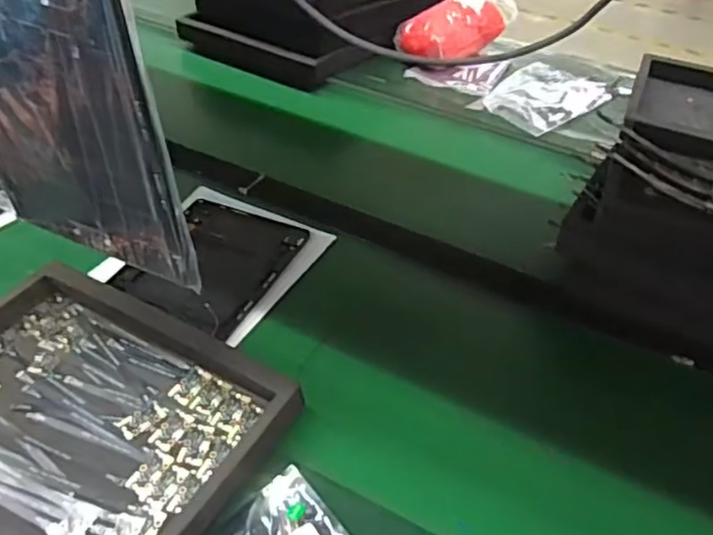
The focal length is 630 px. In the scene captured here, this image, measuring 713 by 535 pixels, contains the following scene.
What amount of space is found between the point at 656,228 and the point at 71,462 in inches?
23.06

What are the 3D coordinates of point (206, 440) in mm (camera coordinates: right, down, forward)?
(-122, 145, 518)

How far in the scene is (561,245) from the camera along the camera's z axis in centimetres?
69.0

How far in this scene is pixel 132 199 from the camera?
42.4 cm

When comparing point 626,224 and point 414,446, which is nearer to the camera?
point 414,446

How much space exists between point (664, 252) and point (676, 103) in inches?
13.02

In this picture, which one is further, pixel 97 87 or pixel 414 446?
pixel 414 446

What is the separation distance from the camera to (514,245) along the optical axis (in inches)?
29.00

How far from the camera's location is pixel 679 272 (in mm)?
631

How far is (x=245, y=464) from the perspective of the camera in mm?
492

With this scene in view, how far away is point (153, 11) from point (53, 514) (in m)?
0.92

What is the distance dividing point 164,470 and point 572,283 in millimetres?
457

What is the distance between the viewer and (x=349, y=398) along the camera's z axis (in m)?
0.58

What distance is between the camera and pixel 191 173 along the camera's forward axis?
83.9 centimetres

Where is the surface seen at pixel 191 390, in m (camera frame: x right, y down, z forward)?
(-0.143, 0.110, 0.556)

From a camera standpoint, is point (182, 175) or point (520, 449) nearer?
point (520, 449)

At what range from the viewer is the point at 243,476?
0.49 m

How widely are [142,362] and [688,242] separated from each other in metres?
0.54

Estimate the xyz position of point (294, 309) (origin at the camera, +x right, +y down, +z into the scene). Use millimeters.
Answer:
(-66, 49, 706)

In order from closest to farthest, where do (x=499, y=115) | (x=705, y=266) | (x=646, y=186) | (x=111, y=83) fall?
(x=111, y=83) → (x=705, y=266) → (x=646, y=186) → (x=499, y=115)

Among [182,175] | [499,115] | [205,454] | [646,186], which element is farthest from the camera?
[499,115]

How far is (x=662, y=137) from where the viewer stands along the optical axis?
2.506ft

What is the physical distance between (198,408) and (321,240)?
273mm
